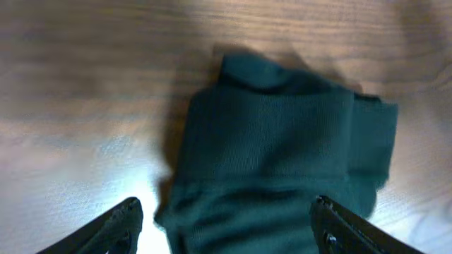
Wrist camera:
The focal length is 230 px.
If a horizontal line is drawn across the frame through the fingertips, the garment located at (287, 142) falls above it.
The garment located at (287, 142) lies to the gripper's right.
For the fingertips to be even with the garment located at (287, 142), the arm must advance 8.0 centimeters.
